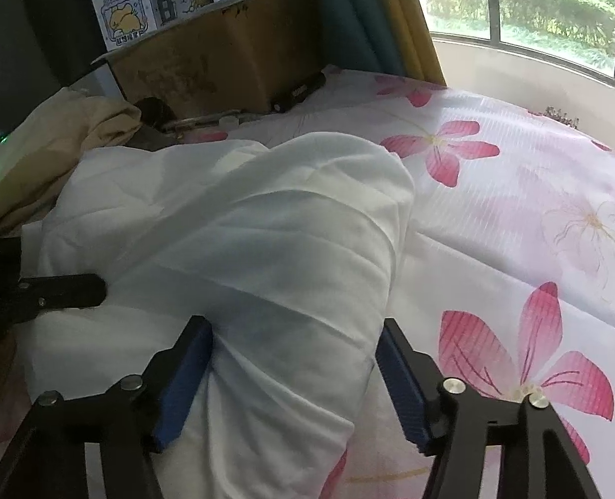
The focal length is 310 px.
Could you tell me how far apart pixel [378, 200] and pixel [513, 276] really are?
Approximately 9.2 cm

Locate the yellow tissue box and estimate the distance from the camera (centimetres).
Not in frame

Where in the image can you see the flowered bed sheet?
[546, 224]

